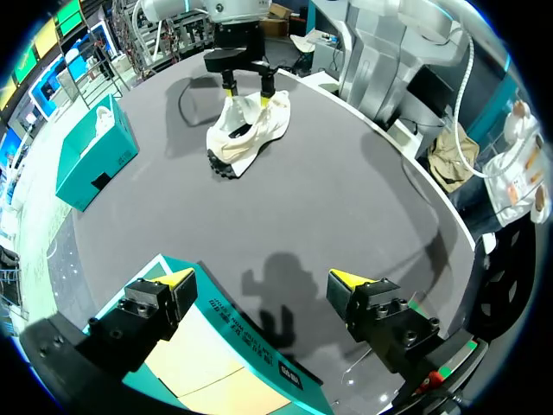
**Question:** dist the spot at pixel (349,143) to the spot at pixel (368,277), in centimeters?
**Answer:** 34.3 cm.

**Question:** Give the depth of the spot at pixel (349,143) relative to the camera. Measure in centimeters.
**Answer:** 44.8 cm.

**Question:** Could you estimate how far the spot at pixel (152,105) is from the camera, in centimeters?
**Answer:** 53.7 cm.

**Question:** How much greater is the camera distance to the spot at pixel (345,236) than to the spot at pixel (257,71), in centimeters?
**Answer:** 9.7 cm.

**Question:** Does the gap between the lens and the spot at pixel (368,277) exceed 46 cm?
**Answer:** No.

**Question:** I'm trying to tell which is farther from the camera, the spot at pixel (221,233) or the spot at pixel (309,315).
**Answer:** The spot at pixel (221,233).

